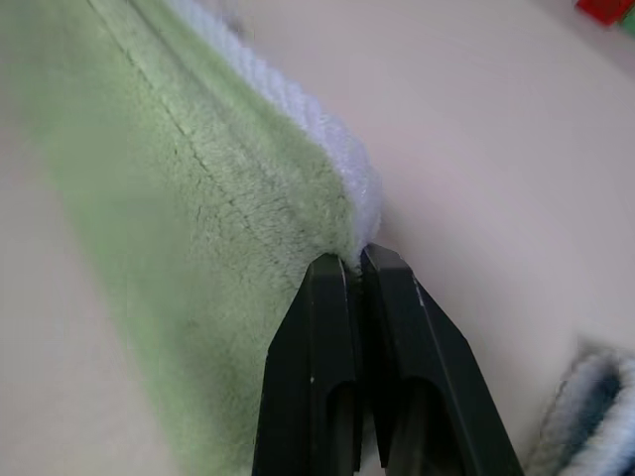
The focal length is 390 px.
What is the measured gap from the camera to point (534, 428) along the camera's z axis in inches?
5.92

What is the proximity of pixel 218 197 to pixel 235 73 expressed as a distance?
1.37 inches

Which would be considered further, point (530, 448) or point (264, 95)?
point (530, 448)

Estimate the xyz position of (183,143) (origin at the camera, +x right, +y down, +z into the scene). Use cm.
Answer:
(-3.7, -2.7, 11.2)

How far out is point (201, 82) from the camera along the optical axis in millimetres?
113

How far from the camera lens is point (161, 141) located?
115 mm

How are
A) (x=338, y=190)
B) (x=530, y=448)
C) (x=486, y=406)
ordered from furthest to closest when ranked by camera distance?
(x=530, y=448)
(x=338, y=190)
(x=486, y=406)

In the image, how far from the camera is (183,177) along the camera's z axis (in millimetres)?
111

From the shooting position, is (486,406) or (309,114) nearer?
(486,406)

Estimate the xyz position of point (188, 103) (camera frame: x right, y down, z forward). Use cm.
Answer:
(-3.6, -3.9, 11.3)

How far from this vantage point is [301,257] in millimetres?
93

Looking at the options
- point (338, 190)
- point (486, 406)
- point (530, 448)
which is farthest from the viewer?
point (530, 448)

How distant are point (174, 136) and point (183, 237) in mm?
30

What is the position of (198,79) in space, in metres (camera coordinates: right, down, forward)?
(-0.033, -0.046, 0.114)

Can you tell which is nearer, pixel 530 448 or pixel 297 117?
pixel 297 117

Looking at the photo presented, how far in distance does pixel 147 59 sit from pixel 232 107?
39 mm

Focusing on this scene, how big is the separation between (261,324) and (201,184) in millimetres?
42

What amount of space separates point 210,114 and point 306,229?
0.046m

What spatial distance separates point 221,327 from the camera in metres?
0.101

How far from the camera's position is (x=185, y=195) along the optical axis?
11.0cm

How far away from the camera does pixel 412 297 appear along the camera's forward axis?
6.9 cm

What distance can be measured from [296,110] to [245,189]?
0.024 meters

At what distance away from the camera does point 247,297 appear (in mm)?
99
